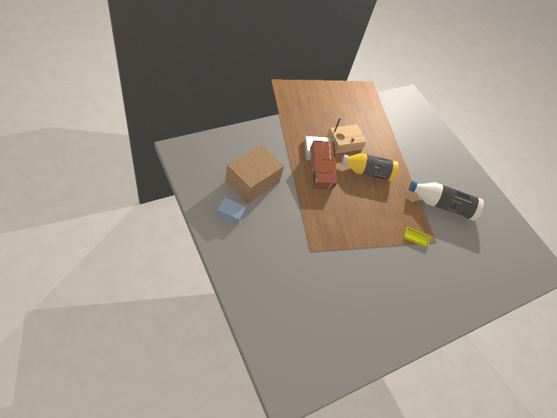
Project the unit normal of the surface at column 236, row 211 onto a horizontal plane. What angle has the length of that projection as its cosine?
90 deg

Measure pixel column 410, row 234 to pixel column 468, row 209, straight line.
183 mm

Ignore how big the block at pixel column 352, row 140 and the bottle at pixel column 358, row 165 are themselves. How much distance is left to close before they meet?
33 mm

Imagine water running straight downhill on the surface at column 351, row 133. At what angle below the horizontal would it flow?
1 deg

